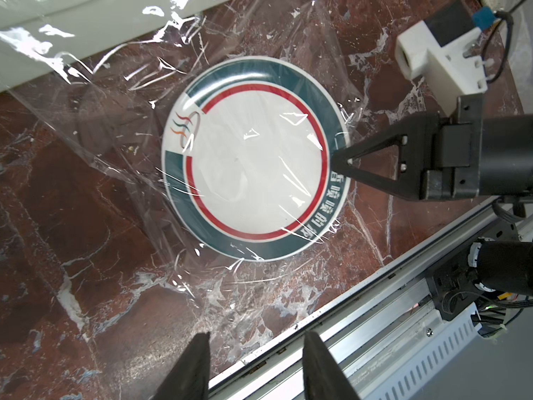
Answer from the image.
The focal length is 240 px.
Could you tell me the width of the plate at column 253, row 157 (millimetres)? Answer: Around 165 mm.
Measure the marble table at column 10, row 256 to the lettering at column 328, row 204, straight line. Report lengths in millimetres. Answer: Around 277 mm.
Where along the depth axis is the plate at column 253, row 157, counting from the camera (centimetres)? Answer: Around 24 cm.
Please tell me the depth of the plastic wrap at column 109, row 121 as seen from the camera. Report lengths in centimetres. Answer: Around 21 cm.
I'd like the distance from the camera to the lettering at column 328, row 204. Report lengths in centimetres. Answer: Around 25 cm.
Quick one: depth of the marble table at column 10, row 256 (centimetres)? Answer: Around 18 cm.
